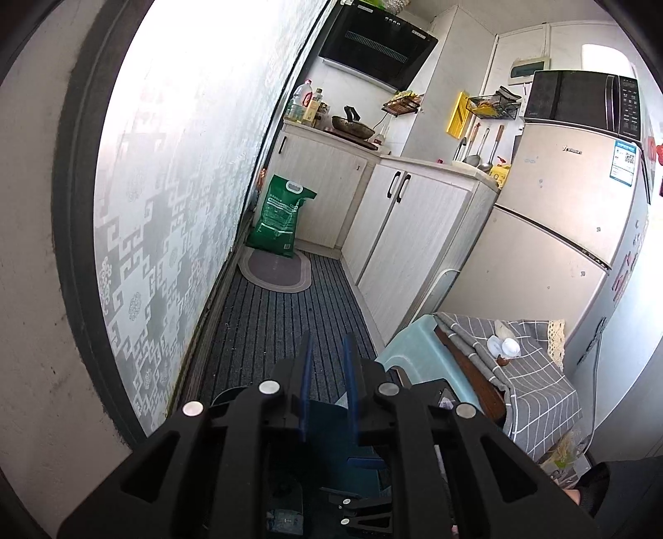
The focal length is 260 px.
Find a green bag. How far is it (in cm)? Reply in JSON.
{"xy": [272, 234], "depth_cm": 133.4}
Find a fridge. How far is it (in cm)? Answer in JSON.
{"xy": [546, 257], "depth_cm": 41.1}
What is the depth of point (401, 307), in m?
0.839
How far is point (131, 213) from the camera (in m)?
0.148
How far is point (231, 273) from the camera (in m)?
0.959
